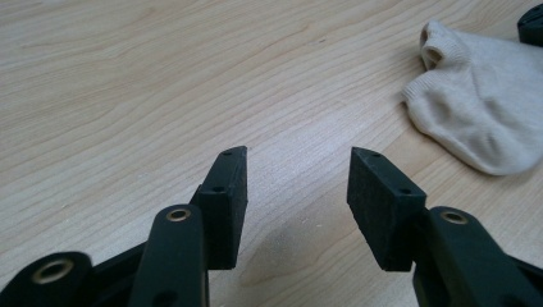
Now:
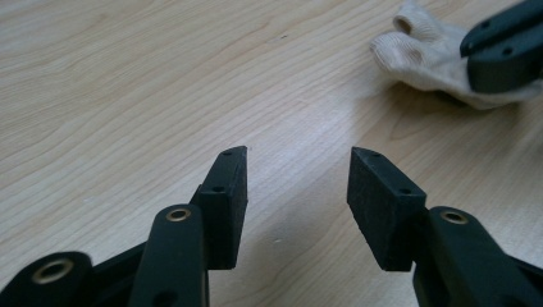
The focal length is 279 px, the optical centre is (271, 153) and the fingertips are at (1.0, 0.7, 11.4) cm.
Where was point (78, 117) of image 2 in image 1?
[131, 100]
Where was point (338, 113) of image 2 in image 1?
[374, 114]
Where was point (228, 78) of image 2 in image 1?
[270, 75]
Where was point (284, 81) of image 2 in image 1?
[324, 81]
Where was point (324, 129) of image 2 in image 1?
[361, 128]
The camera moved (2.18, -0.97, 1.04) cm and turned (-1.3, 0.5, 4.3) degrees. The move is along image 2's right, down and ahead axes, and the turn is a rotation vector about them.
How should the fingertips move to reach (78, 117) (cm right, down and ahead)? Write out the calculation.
Match in image 1: (131, 100)
Lens distortion: small
Without the rotation = (131, 100) rotated by (1.3, -0.5, -4.3) degrees = (123, 104)
Parallax in x = 123 - 78 = 45 px
Pixels from centre = 123 - 271 = -148 px
Depth = (focal length × move right - pixels from centre × move ahead) / parallax = (279 × 2.18 - (-148) × 1.04) / 45 = (608.22 - (-153.92)) / 45 = 762.14 / 45 = 16.9 cm
Right of the camera ≈ -11.8 cm
Down from the camera ≈ -2.3 cm
Offset = (right, down, depth) - fingertips = (-11.8, -2.3, 16.9) - (1.0, 0.7, 11.4) = (-12.8, -3.0, 5.5) cm
Between the fingers? no
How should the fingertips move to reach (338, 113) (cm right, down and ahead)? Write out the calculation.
Match in image 1: (374, 114)
Lens distortion: small
Without the rotation = (374, 114) rotated by (1.3, -0.5, -4.3) degrees = (368, 100)
Parallax in x = 368 - 338 = 30 px
Pixels from centre = 368 - 271 = 97 px
Depth = (focal length × move right - pixels from centre × move ahead) / parallax = (279 × 2.18 - 97 × 1.04) / 30 = (608.22 - 100.88) / 30 = 507.34 / 30 = 16.9 cm
Right of the camera = (x - centre x) × depth / focal length = (338 - 271) × 16.9 / 279 = 4.1 cm
Down from the camera = (y - centre y) × depth / focal length = (113 - 153) × 16.9 / 279 = -2.4 cm
Offset = (right, down, depth) - fingertips = (4.1, -2.4, 16.9) - (1.0, 0.7, 11.4) = (3.1, -3.1, 5.5) cm
Between the fingers? no
